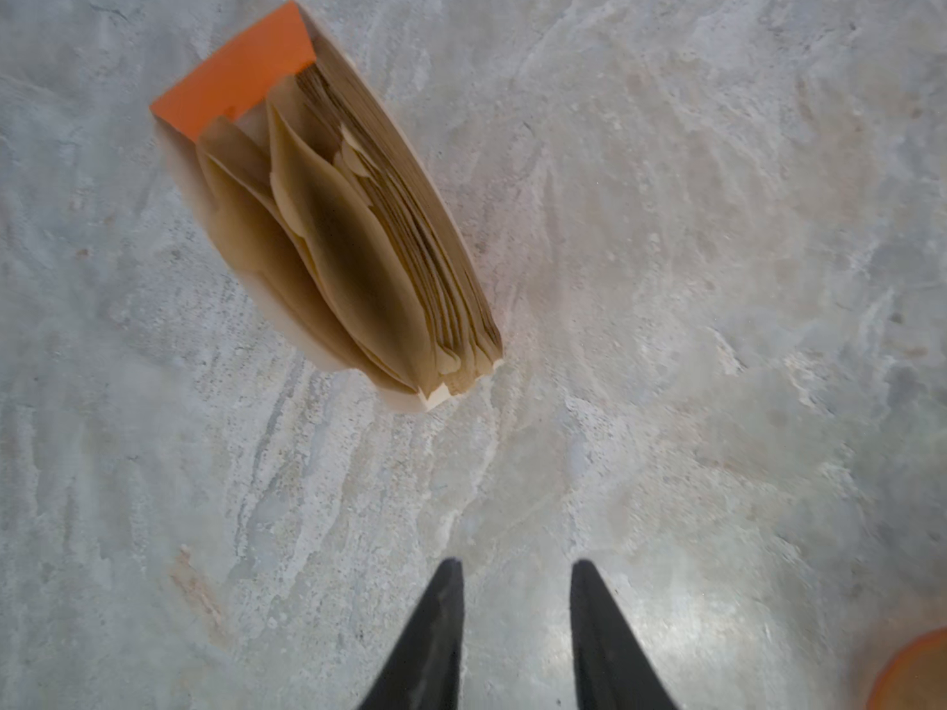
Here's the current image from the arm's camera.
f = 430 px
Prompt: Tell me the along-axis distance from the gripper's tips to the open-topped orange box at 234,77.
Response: 8.8 centimetres.

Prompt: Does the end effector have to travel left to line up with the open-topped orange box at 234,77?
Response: yes

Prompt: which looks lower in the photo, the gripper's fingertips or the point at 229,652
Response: The point at 229,652.

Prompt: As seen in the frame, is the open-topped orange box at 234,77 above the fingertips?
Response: Yes.

